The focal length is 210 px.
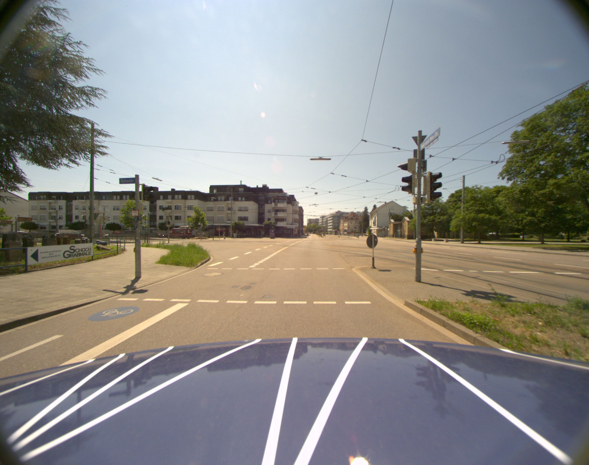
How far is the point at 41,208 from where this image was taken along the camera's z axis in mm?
58679

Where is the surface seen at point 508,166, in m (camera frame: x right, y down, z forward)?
(23.98, -7.75, 23.35)

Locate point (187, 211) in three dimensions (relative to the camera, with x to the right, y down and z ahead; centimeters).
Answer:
(-2919, -619, 5568)

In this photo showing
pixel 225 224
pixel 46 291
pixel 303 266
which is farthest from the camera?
pixel 225 224

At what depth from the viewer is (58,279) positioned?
21.9ft

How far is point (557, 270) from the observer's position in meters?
9.81

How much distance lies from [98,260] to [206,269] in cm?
565

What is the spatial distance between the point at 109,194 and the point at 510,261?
79.8 metres

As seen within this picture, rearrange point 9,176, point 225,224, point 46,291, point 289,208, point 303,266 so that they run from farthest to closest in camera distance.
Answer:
point 289,208
point 225,224
point 9,176
point 303,266
point 46,291

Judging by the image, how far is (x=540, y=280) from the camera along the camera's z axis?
25.1 ft

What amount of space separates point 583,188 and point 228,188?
62540mm

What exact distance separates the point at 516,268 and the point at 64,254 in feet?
67.0

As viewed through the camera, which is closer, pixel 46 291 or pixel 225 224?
pixel 46 291

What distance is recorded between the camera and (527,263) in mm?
12285

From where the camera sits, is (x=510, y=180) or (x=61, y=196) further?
(x=61, y=196)

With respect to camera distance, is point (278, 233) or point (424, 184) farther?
point (278, 233)

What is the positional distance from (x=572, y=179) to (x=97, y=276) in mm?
29372

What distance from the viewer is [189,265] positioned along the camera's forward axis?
968 centimetres

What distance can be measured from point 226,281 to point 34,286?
17.0ft

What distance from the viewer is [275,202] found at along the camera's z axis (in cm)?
6320

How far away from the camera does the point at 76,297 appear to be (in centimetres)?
529

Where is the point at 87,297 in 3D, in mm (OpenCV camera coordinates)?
(-5450, 1627, 5407)

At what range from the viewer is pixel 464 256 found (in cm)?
1589
